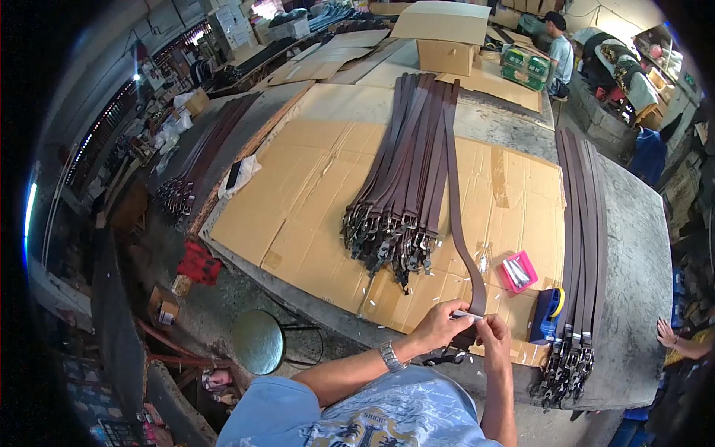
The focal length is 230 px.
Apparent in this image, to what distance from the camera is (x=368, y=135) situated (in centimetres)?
94.8

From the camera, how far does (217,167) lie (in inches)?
39.90

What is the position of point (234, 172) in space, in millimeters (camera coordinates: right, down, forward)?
(-688, -277, 924)

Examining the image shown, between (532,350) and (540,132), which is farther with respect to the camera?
(540,132)

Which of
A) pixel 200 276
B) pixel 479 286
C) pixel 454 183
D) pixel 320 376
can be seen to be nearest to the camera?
pixel 320 376

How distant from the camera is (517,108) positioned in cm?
91.1

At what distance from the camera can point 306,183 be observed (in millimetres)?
872

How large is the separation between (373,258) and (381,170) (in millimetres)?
329

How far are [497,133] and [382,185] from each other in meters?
0.600

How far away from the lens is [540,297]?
52.9 centimetres

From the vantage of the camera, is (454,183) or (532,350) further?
(454,183)

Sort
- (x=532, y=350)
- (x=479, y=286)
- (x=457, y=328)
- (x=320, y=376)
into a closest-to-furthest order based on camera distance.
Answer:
1. (x=320, y=376)
2. (x=457, y=328)
3. (x=479, y=286)
4. (x=532, y=350)

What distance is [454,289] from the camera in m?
0.595

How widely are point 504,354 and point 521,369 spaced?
0.915 feet

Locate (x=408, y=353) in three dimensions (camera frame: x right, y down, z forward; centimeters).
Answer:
(5.0, 20.0, 33.4)

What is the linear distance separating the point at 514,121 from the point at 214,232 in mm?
1507

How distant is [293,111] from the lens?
1.113m

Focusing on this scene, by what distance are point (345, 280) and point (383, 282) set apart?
4.70 inches

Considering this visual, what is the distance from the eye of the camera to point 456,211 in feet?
2.309

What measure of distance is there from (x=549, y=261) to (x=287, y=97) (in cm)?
149.7

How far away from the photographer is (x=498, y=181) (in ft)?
2.392

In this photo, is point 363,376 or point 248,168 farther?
point 248,168

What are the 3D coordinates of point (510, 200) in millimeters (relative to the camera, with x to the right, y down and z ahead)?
(452, -103, 687)
